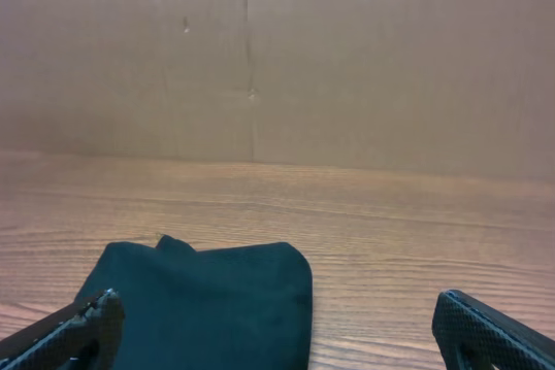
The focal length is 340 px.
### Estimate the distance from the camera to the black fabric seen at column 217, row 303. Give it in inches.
10.2 inches

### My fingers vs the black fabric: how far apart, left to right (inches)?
left by 1.9 inches

